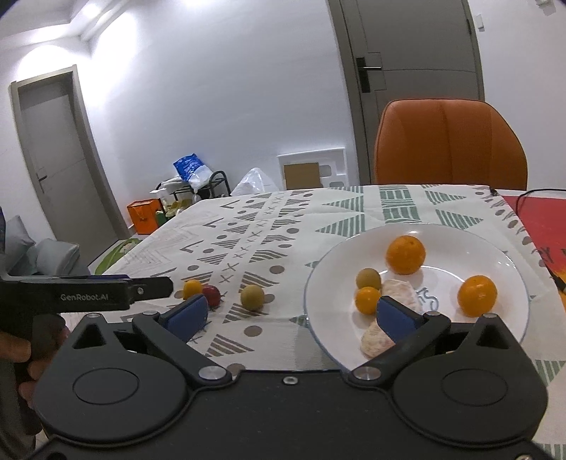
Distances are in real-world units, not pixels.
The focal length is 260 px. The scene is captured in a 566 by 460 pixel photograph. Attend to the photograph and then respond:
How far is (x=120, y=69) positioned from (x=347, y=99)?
2061 mm

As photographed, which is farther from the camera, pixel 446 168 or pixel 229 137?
pixel 229 137

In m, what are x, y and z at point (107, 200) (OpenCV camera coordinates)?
(-1.920, -0.345, 2.277)

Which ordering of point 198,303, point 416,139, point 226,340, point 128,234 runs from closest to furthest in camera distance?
point 198,303, point 226,340, point 416,139, point 128,234

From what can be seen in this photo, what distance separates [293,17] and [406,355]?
1828 mm

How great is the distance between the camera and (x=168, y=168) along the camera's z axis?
6.958ft

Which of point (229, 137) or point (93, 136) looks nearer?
point (229, 137)

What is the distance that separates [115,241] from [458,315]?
3109mm

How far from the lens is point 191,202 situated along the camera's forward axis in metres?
2.048

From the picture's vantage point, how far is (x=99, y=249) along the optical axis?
2.274 metres

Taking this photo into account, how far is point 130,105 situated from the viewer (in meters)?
1.888

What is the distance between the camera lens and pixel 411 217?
36.1 centimetres

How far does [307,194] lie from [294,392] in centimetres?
48.7

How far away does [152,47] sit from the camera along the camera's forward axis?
5.075 feet

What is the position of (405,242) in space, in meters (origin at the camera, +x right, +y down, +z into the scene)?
(0.118, 0.009, 0.253)

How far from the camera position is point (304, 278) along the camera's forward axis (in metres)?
0.298

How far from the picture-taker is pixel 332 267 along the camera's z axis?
10.30 inches
